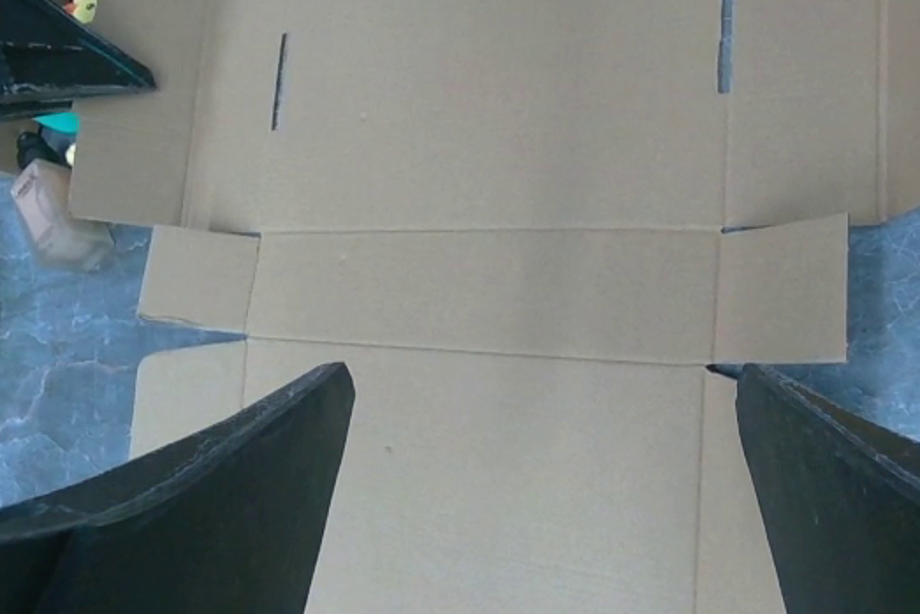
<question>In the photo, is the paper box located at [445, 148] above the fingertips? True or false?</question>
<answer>True.</answer>
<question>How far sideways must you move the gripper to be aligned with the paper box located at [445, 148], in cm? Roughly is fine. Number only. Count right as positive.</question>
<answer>-5</answer>
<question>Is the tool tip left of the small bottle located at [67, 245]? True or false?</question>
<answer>False.</answer>
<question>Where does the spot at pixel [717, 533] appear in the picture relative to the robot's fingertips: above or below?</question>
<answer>Below.</answer>
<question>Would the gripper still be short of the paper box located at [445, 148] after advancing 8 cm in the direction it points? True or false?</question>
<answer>True.</answer>
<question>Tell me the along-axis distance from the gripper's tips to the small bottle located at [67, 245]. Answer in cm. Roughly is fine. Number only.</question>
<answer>21</answer>
